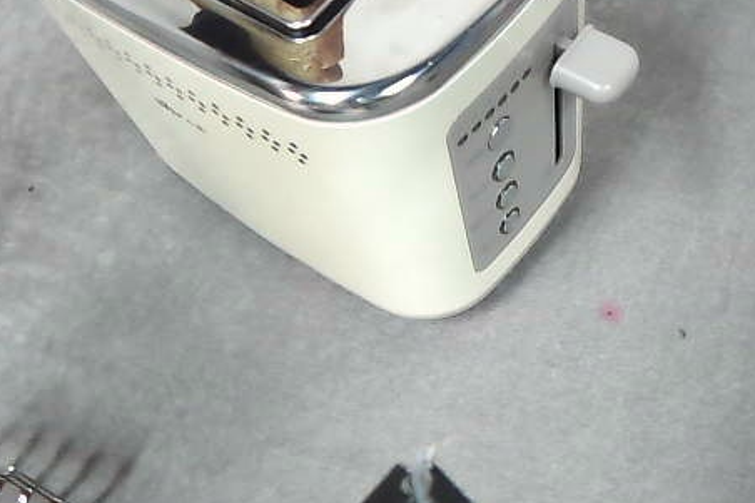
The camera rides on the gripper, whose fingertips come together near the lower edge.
Operator: How far is the button located at (506, 161) in front of your fingers, counting only the gripper's forward direction, in cm? Just the number.
Robot: 20.7
Operator: What advance is still needed to bring the fingertips level with the toaster, in cm? Just the number.
Robot: 14.9
Operator: Should you shift left or right to be lined up with the toaster?
Robot: left
Operator: In the end effector frame, what up/down move lines me up with the button located at (506, 161), in cm? Just the number. Positive means up.
Robot: +2.5
Operator: Sideways, where's the button located at (506, 161) compared to the fingertips, in cm? Just the number. Use signs: + is right.
Robot: +3.3
Operator: vertical offset, wrist-cam image, gripper line to the toaster
In cm, please. Just the number. Count up as positive.
Robot: +4.8
